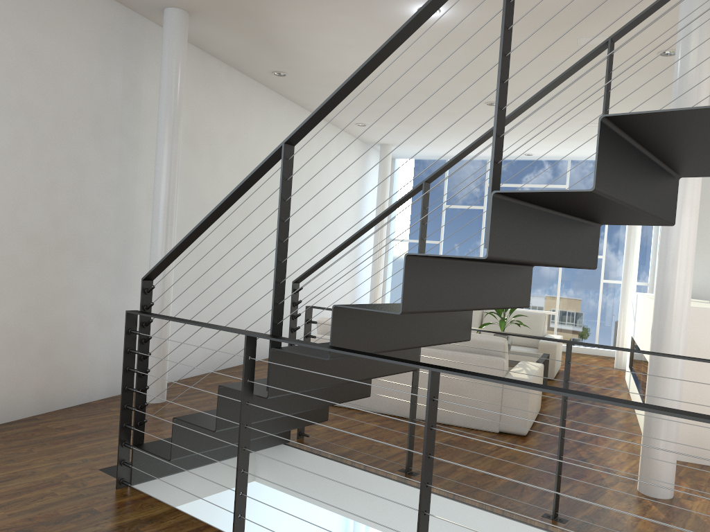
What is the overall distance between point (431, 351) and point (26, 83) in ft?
8.76

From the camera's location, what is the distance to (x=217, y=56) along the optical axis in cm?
456

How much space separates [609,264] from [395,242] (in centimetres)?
278

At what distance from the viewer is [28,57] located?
3.14 meters

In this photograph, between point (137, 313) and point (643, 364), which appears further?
point (643, 364)

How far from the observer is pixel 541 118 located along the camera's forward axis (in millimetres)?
5742

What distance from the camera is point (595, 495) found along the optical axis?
2722 millimetres

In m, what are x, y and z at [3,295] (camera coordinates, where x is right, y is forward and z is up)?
(-1.78, 3.11, -0.07)

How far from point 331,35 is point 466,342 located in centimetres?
215

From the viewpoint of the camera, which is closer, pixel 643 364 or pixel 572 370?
pixel 643 364

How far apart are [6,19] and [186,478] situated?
2.41 m

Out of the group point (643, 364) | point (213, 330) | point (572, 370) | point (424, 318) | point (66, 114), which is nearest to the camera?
point (424, 318)

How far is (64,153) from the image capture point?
3391 mm

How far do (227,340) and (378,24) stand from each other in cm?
271

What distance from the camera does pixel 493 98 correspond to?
16.9 feet

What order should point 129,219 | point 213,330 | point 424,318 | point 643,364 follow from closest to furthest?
point 424,318 < point 129,219 < point 643,364 < point 213,330

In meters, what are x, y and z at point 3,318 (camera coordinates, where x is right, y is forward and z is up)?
(-1.79, 3.12, -0.18)

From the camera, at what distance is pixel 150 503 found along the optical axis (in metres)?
2.31

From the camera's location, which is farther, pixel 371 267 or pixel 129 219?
pixel 371 267

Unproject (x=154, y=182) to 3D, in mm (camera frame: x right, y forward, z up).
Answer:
(-1222, 3755, 609)

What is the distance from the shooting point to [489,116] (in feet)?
18.9

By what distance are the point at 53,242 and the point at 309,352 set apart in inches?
83.8

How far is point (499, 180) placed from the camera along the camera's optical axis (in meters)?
1.57
